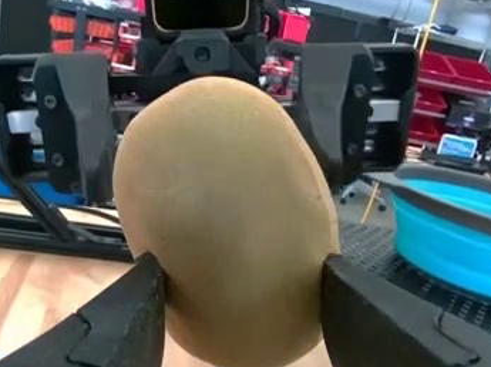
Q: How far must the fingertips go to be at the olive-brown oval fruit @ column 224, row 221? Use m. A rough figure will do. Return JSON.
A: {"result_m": 0.02}
